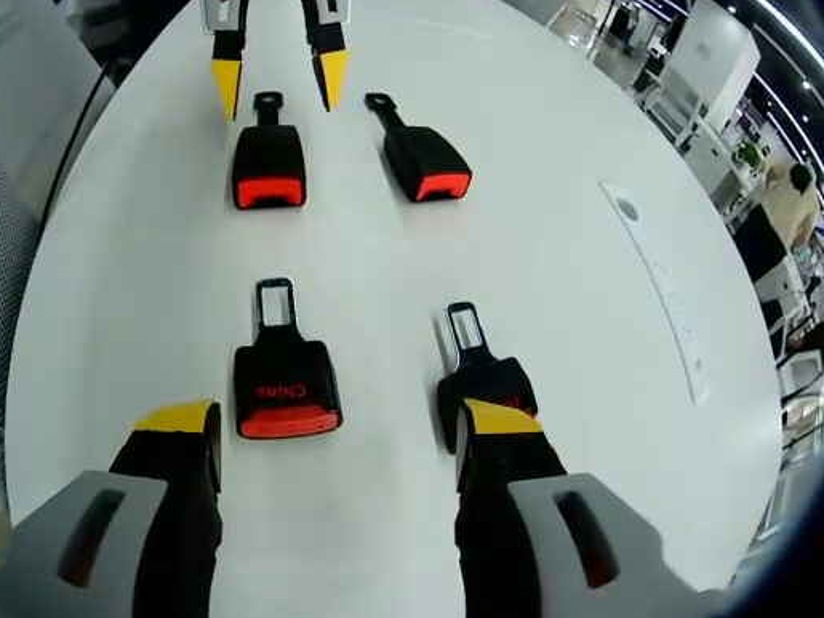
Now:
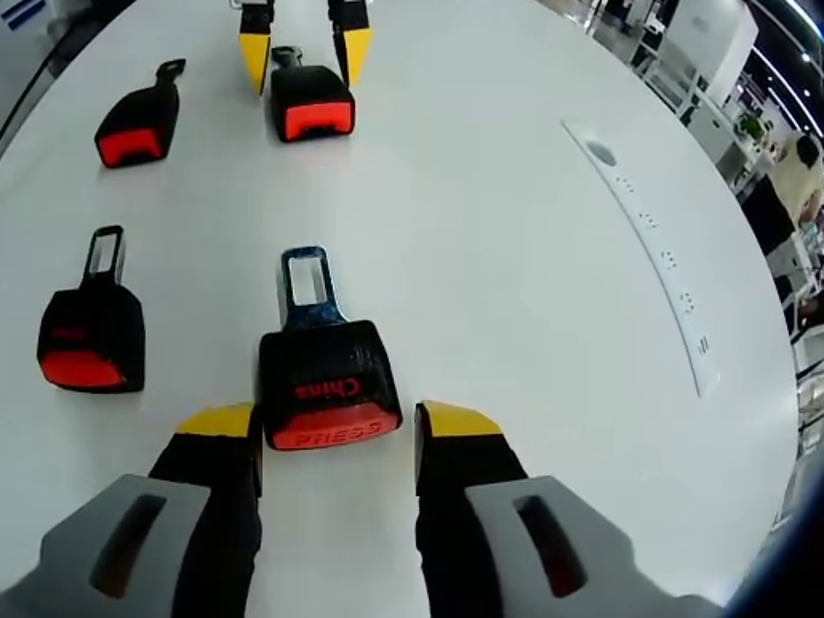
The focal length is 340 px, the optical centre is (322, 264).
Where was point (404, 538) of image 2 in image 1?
hidden
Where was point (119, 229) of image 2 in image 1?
[284, 282]
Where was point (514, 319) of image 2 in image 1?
[577, 355]
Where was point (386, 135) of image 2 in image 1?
[482, 201]
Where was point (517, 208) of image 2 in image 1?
[574, 268]
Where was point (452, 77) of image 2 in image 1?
[516, 139]
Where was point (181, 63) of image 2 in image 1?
[279, 97]
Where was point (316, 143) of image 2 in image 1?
[433, 206]
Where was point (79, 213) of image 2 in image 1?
[214, 256]
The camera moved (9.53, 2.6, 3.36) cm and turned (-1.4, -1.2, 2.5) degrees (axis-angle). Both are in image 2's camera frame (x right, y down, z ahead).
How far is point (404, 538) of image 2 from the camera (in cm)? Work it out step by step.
Match in image 1: hidden, so can't triangulate
Depth: about 10.3 cm
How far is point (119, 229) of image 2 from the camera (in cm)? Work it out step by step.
Match in image 1: (284, 282)
Lens distortion: too large to triangulate
Depth: about 16.4 cm
